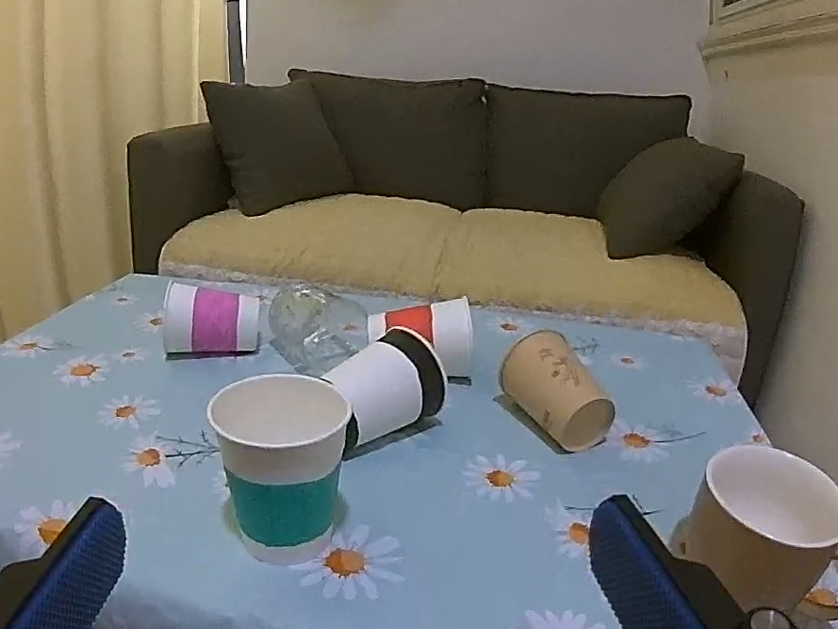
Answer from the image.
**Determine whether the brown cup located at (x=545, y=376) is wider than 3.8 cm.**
Yep

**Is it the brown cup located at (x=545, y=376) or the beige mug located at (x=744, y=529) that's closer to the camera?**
The beige mug

